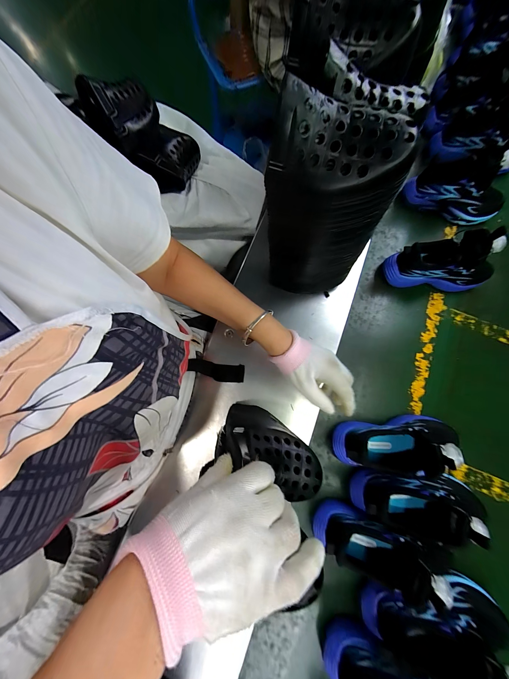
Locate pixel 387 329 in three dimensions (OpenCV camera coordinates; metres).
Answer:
(0.280, -0.022, 0.477)

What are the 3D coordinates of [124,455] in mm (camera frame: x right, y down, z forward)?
(-141, 126, 247)

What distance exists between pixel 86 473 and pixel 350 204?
1.223ft

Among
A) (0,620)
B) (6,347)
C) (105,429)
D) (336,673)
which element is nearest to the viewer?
(6,347)

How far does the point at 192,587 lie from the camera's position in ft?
0.439

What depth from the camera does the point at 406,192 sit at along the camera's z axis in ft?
1.759

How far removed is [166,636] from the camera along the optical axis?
123 millimetres

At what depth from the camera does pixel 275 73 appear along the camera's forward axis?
0.813 m

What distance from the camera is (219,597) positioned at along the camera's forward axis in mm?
133

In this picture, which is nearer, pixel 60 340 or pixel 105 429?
pixel 60 340

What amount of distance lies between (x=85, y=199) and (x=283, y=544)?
29.0 cm

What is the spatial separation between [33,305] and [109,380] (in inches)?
2.82

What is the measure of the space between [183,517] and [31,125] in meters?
0.267

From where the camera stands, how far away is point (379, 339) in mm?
471

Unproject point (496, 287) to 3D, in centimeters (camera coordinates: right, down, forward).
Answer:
(53.7, -11.5, 50.4)

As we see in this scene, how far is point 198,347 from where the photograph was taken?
41.9 centimetres

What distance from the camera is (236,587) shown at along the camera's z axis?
0.136 metres

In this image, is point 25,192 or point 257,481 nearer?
point 25,192

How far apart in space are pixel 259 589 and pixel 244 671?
1.352 ft

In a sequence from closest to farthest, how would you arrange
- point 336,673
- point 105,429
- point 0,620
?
1. point 105,429
2. point 336,673
3. point 0,620

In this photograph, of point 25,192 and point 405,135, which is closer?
point 25,192

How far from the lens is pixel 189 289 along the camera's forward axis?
317 mm

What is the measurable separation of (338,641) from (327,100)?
67.9cm
